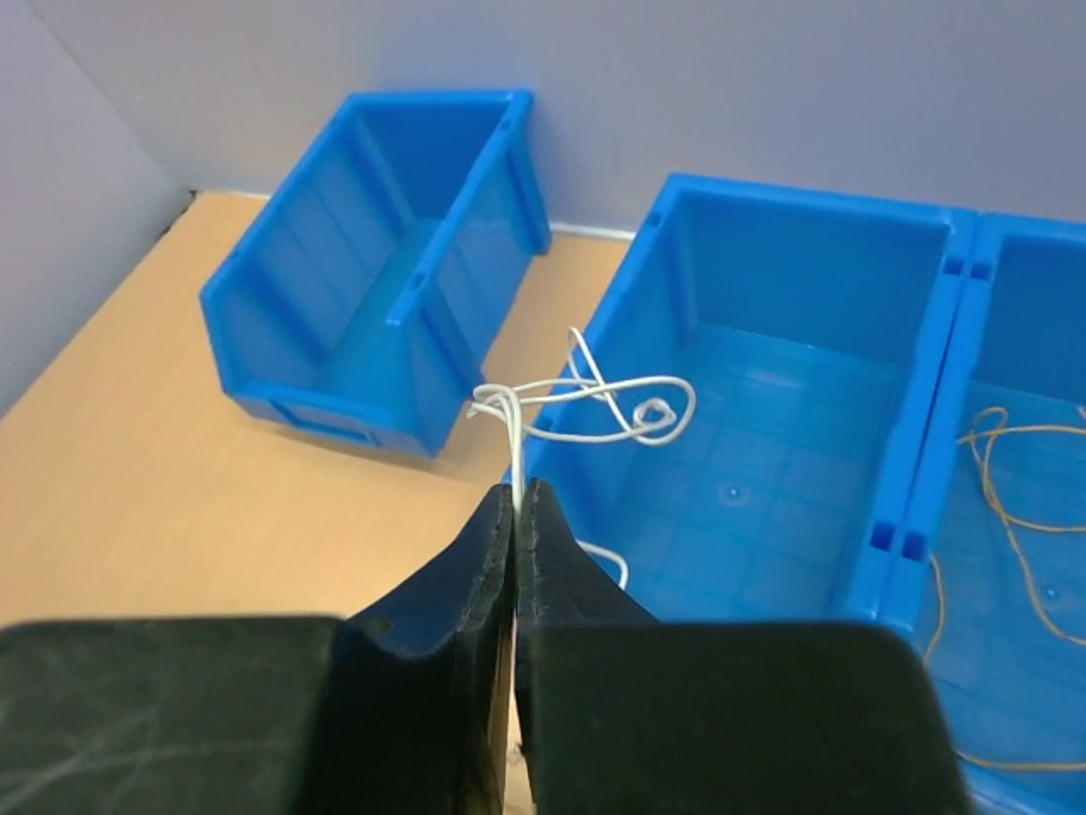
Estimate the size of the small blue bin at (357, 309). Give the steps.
Physical span ~ 25.5 cm
Opposite edges: (295, 427), (465, 92)
Span in the image = sqrt((465 - 295)**2 + (427 - 92)**2) = 376 px
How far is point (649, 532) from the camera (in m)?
0.376
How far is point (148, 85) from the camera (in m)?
0.595
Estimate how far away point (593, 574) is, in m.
0.092
